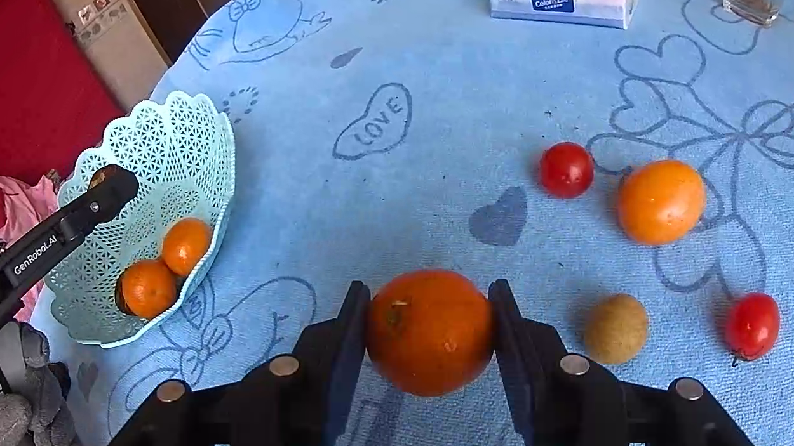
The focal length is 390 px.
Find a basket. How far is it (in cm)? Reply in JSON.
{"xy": [176, 146], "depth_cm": 29.5}
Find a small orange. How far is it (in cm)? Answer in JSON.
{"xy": [660, 203], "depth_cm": 14.5}
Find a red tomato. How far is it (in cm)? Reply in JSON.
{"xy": [565, 166], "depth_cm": 18.3}
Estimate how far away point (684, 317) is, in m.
0.14
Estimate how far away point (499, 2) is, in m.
0.32
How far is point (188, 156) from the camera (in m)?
0.29
